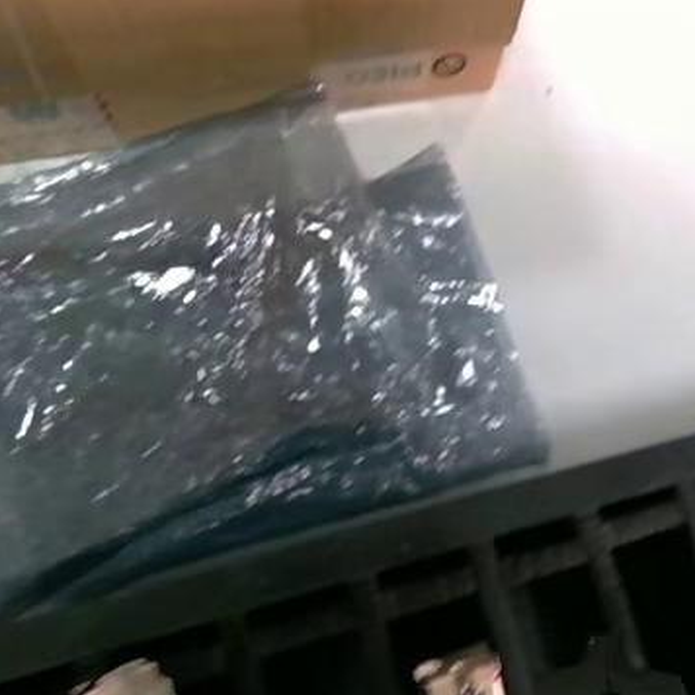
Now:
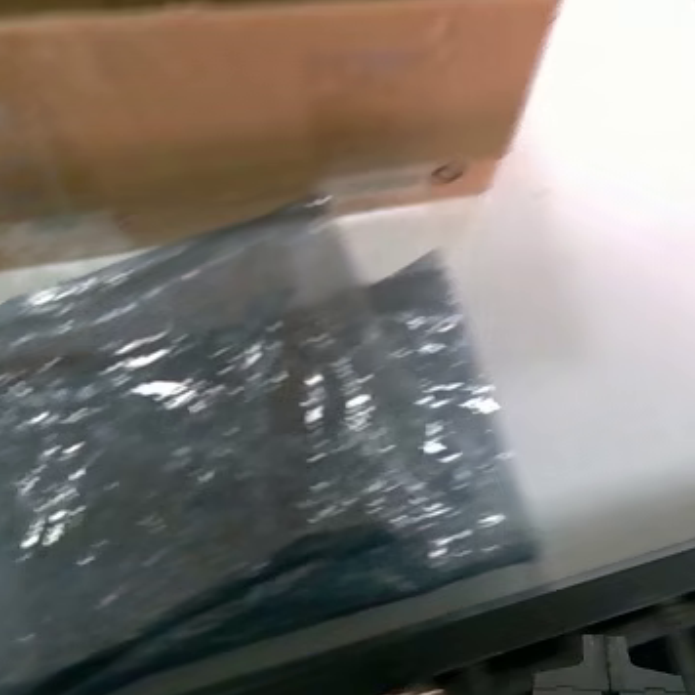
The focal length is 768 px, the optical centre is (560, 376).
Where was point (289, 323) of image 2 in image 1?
[284, 214]
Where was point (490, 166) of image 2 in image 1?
[496, 60]
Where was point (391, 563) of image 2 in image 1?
[395, 463]
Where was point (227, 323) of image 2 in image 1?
[219, 214]
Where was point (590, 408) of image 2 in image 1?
[601, 315]
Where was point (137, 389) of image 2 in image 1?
[127, 279]
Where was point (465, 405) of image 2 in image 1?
[467, 302]
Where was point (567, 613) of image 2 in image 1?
[581, 495]
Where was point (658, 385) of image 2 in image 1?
[672, 292]
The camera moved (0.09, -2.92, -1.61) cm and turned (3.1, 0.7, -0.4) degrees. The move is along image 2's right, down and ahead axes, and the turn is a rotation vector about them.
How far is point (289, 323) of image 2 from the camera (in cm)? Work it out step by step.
Match in image 1: (284, 214)
Lens distortion: small
Corrected for the turn = (284, 214) rotated by (-3.1, -0.7, 0.4) degrees = (277, 254)
Disparity in y = 254 - 323 = -69 px
Pixels from centre = 254 - 376 = -122 px
Depth = (focal length · move down - pixels from centre · move ahead) / disparity = (768 · (-2.92) - (-122) · (-1.61)) / (-69) = (-2242.56 - 196.42) / (-69) = -2438.98 / (-69) = 35.3 cm
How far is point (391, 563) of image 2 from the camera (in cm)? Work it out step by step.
Match in image 1: (395, 463)
Lens distortion: small
Corrected for the turn = (395, 463) rotated by (-3.1, -0.7, 0.4) degrees = (383, 504)
Disparity in y = 504 - 563 = -59 px
Pixels from centre = 504 - 376 = 128 px
Depth = (focal length · move down - pixels from centre · move ahead) / disparity = (768 · (-2.92) - 128 · (-1.61)) / (-59) = (-2242.56 - (-206.08)) / (-59) = -2036.48 / (-59) = 34.5 cm
